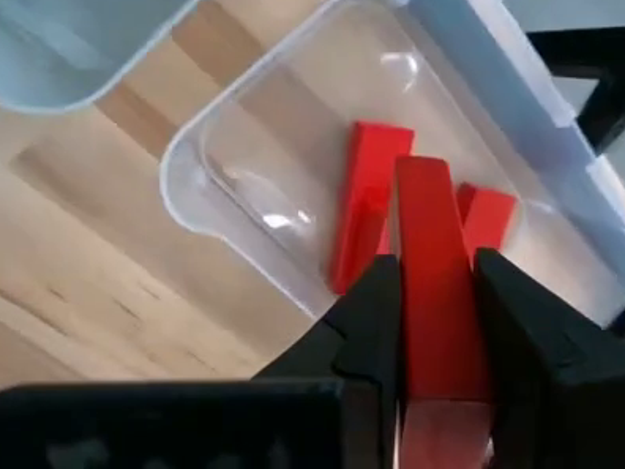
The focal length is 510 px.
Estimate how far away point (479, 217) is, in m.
0.28
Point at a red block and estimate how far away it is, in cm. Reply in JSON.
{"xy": [445, 352], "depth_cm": 7.9}
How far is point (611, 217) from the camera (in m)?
0.30
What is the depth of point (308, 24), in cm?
24.5
